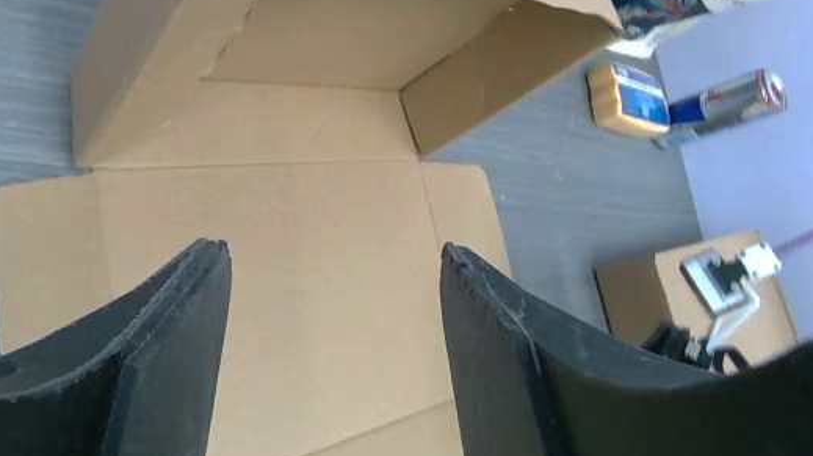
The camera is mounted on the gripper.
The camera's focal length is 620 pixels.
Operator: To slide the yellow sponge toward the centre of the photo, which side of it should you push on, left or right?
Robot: right
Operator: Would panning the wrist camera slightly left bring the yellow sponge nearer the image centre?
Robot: no
